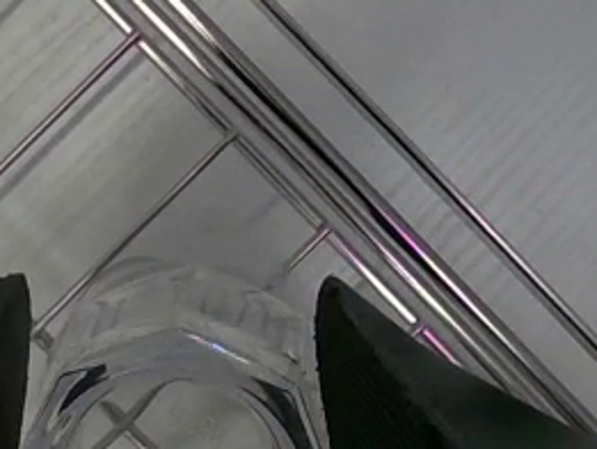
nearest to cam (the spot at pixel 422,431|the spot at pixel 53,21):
the spot at pixel 422,431
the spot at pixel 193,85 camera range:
0.213 metres
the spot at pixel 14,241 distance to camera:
0.216 metres
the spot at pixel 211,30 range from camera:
0.211 metres
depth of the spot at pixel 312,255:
0.222 metres
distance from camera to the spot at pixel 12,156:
0.212 metres
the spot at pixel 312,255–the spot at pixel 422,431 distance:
0.134 metres
